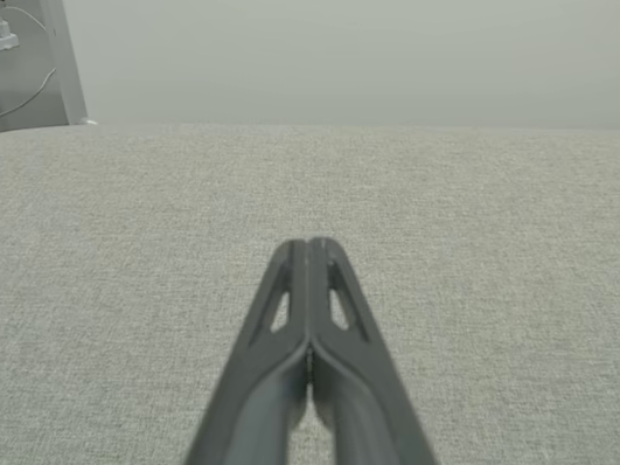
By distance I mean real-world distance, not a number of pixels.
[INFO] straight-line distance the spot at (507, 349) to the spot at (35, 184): 12.9 inches
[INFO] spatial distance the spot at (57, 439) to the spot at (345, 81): 22.5 inches
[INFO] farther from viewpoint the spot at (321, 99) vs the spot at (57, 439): The spot at (321, 99)
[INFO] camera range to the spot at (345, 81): 27.9 inches
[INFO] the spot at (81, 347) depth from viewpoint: 10.6 inches
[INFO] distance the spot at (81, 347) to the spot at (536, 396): 8.3 inches
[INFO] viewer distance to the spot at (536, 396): 9.8 inches
